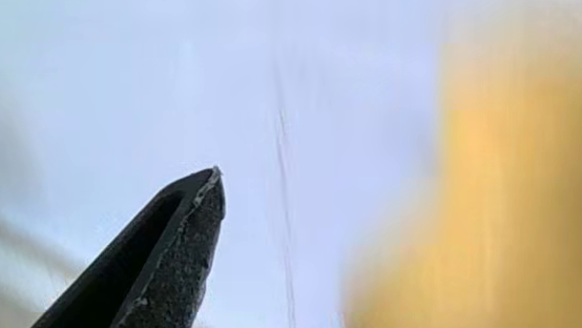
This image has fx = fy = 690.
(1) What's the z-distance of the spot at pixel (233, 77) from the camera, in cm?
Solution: 26.6 cm
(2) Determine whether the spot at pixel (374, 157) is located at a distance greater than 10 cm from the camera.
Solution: yes
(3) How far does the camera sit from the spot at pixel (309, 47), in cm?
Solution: 23.4 cm
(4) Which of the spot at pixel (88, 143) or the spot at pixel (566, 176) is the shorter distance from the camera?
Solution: the spot at pixel (566, 176)
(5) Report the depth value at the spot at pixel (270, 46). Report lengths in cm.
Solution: 24.7 cm
